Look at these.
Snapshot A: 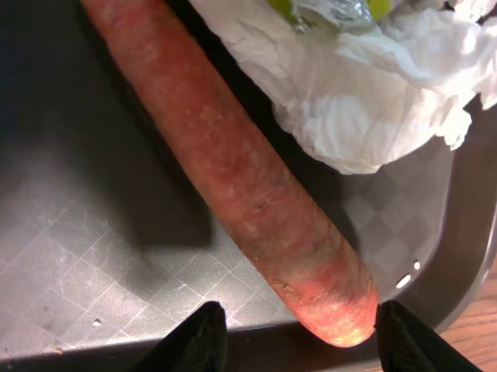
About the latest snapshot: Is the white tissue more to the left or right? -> Right
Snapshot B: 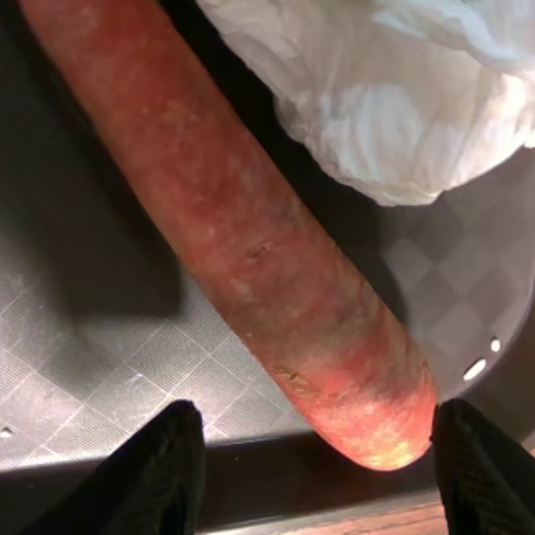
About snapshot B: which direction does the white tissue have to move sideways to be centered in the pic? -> Left
